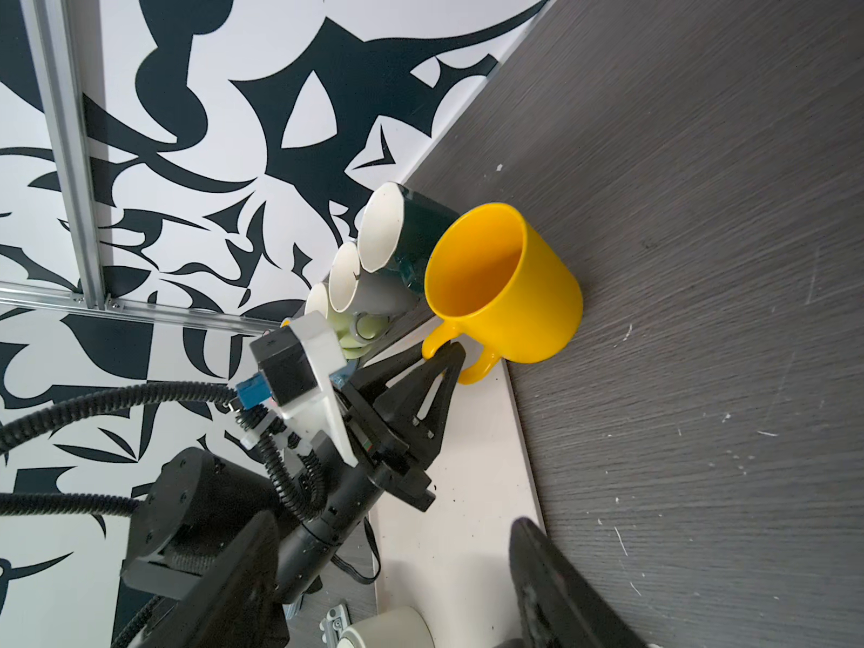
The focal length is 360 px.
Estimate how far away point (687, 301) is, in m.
0.238
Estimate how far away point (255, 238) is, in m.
0.689
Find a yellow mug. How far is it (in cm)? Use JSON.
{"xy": [504, 293], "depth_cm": 21.9}
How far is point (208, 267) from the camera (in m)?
0.751
